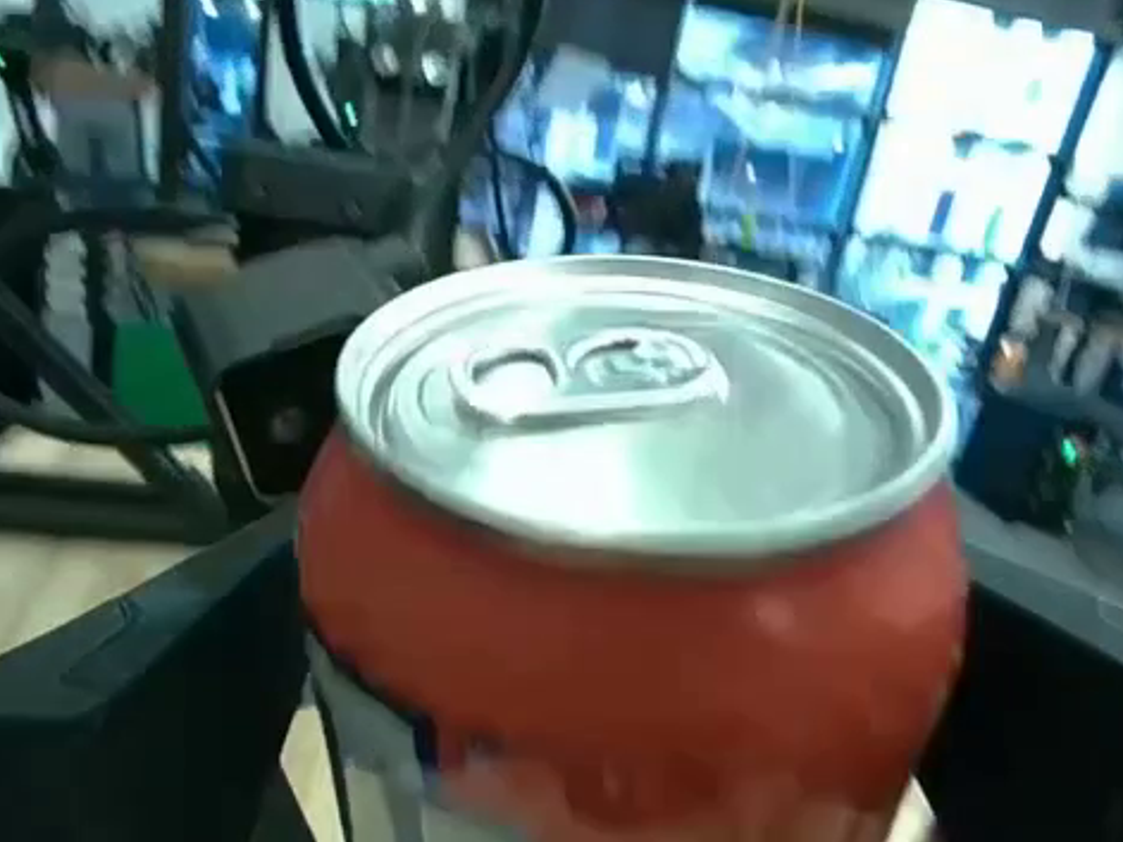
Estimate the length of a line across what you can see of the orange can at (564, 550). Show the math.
Actual size ≈ 6.3 cm
Endpoints: (299, 550), (959, 550)
Size in the image = 959 − 299 = 660 px
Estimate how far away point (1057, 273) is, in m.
3.575
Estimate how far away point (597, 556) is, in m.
0.061
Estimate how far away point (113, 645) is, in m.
0.066
